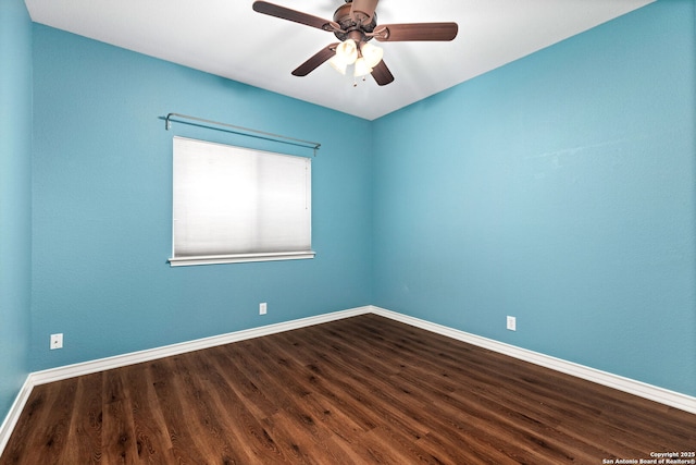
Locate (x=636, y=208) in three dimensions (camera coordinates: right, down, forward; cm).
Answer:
(205, -17, 212)

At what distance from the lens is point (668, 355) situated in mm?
1991

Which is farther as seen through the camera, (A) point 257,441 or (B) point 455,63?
(B) point 455,63

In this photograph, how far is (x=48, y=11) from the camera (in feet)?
6.94

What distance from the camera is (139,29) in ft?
7.61

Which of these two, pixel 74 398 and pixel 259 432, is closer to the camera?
pixel 259 432

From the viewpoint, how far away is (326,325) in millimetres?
3650

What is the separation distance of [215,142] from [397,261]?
2.52 meters

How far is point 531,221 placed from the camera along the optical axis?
266cm

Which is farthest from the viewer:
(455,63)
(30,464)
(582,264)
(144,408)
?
(455,63)

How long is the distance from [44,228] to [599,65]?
4.38 metres

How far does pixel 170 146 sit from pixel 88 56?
0.85 metres

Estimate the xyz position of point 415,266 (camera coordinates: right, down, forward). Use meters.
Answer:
(0.83, 0.41, 3.66)

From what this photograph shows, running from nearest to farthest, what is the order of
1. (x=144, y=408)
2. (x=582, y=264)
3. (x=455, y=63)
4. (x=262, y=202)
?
(x=144, y=408) → (x=582, y=264) → (x=455, y=63) → (x=262, y=202)

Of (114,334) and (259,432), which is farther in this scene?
(114,334)

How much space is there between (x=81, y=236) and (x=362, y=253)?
2.95 metres

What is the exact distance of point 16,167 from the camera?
6.08 feet

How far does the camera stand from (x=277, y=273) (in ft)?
11.2

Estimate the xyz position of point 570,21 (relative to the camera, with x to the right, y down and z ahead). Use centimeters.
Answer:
(166, -157, 224)

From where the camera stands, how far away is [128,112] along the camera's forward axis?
2.57m

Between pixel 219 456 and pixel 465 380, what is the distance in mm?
1760

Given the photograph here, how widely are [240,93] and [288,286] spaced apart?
2.17 m

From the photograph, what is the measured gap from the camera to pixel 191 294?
113 inches
